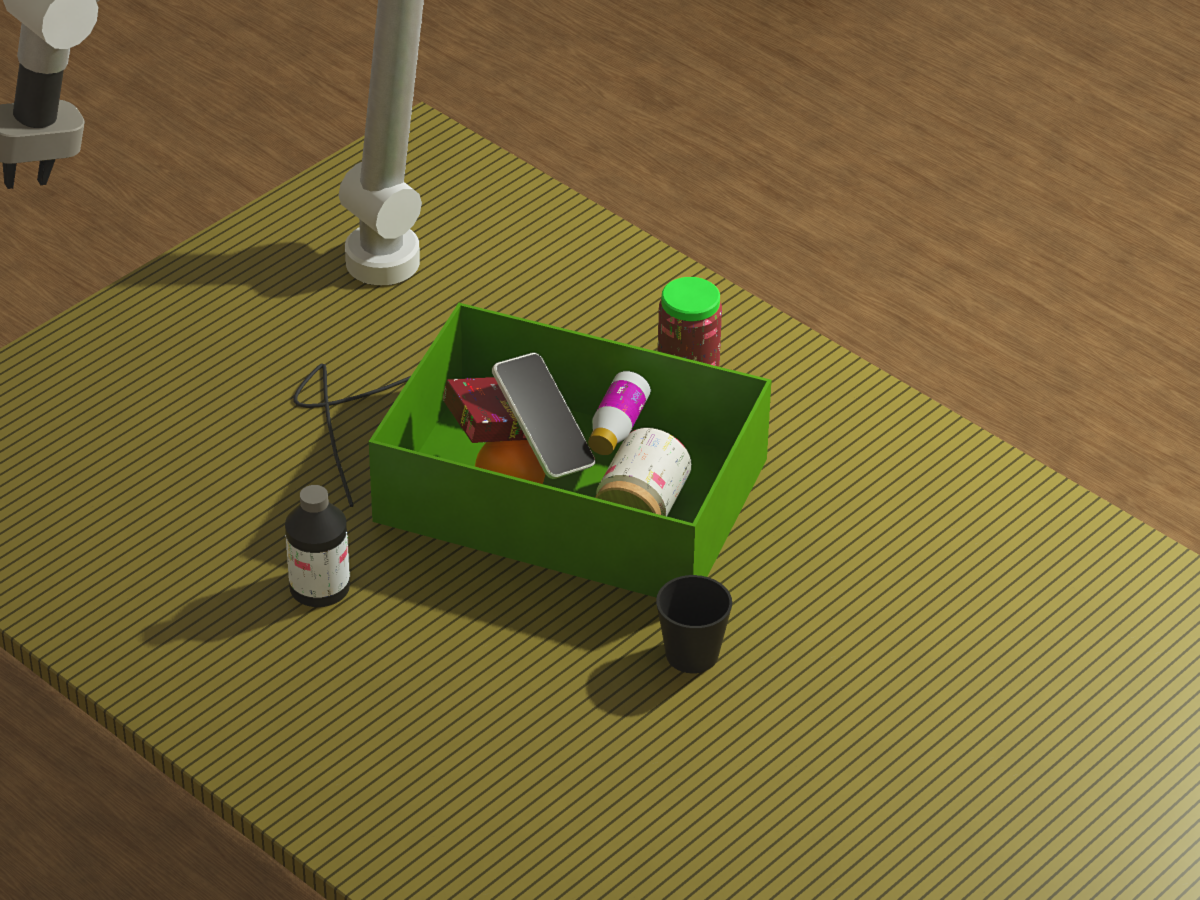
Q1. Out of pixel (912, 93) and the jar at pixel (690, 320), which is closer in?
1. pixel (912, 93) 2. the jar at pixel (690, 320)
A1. 2

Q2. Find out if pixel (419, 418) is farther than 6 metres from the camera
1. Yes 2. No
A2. 2

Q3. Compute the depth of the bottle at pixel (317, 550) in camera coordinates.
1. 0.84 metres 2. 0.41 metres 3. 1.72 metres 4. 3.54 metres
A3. 4

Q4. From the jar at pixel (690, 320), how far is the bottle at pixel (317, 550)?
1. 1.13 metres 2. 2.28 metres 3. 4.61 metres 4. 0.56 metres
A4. 4

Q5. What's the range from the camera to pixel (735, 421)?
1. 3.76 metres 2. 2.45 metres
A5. 1

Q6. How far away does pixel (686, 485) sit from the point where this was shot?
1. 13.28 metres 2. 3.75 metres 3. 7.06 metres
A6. 2

